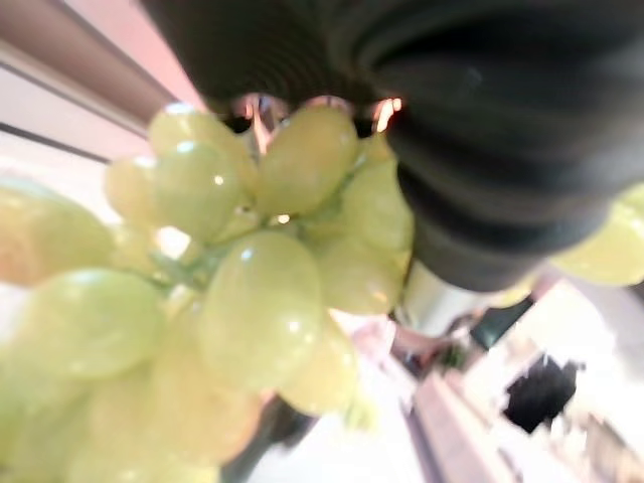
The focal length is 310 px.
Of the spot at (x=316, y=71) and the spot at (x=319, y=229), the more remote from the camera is the spot at (x=319, y=229).
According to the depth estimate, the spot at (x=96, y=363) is 68 mm from the camera.
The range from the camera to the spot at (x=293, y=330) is 65 mm.
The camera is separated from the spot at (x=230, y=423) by 72 mm.
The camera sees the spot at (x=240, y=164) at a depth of 86 mm.
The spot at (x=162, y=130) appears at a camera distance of 91 mm.
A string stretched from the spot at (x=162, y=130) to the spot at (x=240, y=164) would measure 27 mm.
